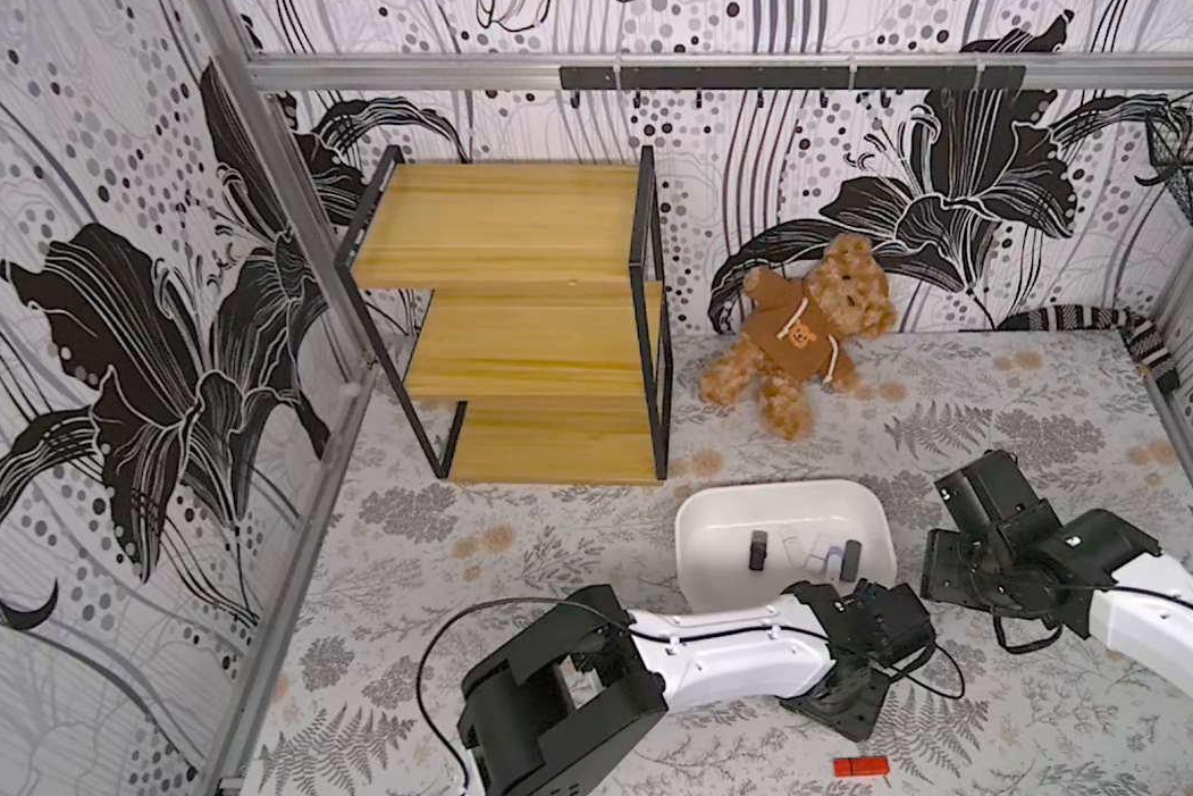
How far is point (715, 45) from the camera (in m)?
0.94
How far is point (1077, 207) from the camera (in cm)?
111.8
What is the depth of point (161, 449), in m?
0.83
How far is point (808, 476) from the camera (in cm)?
108.5
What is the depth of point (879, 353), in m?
1.23
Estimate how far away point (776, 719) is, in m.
0.88
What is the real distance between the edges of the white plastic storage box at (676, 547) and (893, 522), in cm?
25.7
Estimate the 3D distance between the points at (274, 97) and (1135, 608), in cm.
101.9
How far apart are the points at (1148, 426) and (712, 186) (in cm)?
67.6
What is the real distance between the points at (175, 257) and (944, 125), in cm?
87.3
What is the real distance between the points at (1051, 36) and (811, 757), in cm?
83.1
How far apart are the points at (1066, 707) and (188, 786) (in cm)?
94.0
